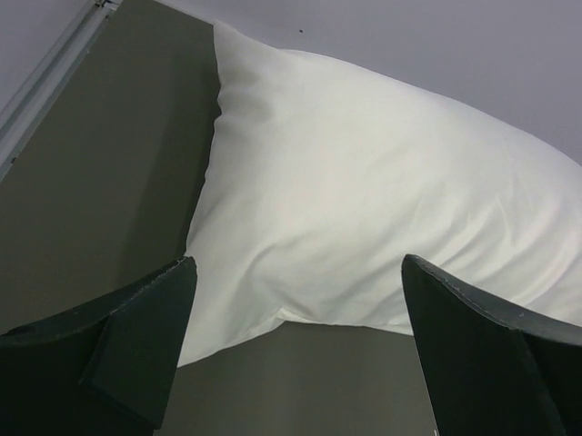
(1) Is it more than 14cm from the camera to the spot seen at (364, 208)? Yes or no?
Solution: yes
(2) Straight-line distance, the spot at (420, 371) to the spot at (345, 26) (centimeters)?
Solution: 57.4
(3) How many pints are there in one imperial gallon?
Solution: There are eight pints in one imperial gallon.
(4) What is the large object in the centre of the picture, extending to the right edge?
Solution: It is a piece of white fabric.
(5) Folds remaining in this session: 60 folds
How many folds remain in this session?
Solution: 60 folds.
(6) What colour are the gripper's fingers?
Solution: Black.
(7) Tell me: the spot at (36, 251) or the desk seen at (100, 173), which is nearer the camera?
Solution: spot at (36, 251)
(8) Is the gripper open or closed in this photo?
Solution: It is open.
(9) Distance from the desk seen at (100, 173) to the spot seen at (364, 208) (centimeters)?
Solution: 31.3
